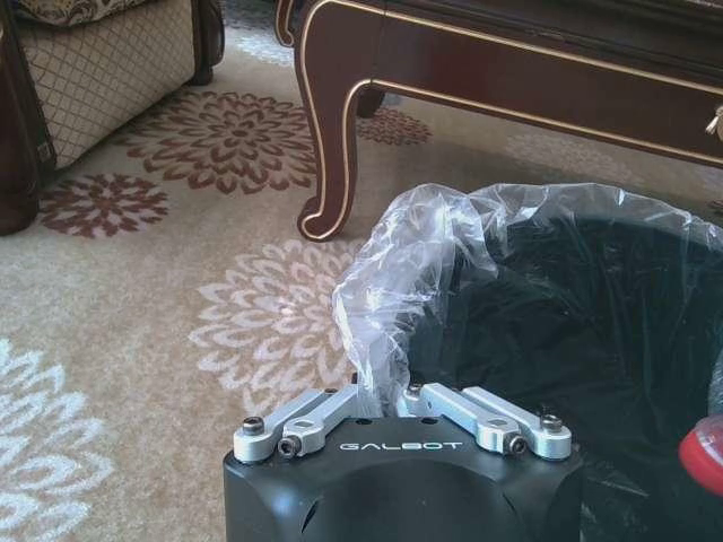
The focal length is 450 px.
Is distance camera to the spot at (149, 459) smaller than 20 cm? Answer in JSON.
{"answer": false}

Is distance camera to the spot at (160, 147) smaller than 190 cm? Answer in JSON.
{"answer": true}

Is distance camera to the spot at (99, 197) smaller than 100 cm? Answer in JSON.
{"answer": true}

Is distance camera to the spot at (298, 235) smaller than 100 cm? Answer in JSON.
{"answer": true}

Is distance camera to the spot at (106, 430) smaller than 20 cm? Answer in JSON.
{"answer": false}

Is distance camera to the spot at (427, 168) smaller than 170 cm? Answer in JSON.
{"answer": true}

